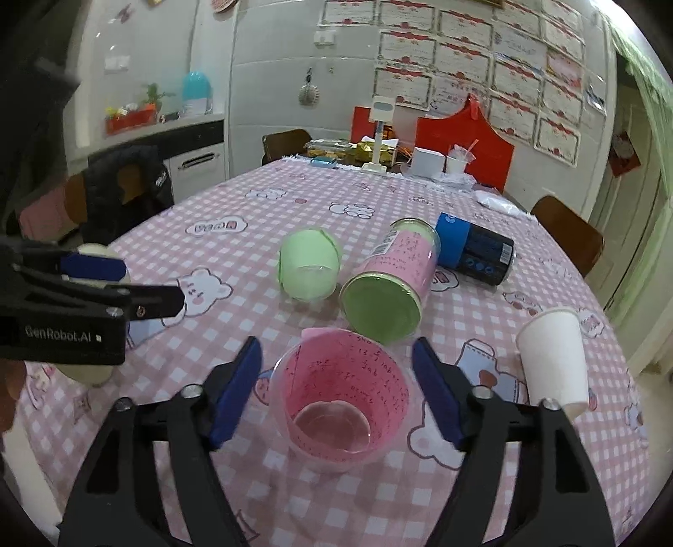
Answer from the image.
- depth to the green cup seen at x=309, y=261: 22 cm
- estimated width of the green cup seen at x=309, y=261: 6 cm
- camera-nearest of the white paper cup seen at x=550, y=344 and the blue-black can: the white paper cup
